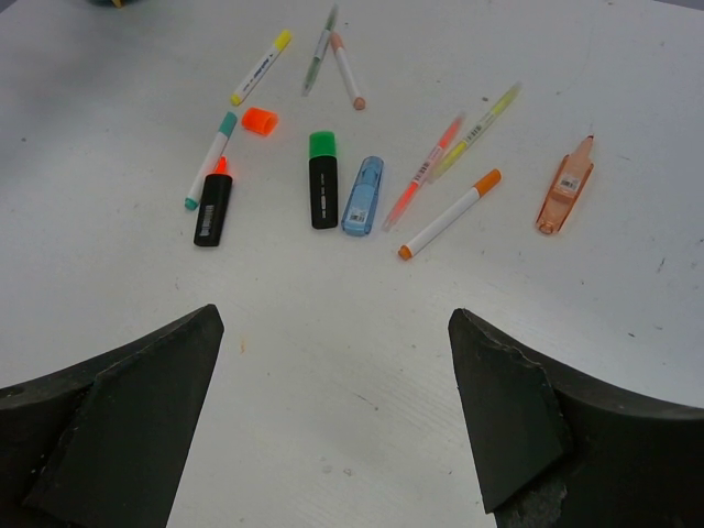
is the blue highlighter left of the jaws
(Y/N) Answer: N
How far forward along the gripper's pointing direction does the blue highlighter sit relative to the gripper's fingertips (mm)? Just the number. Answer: 196
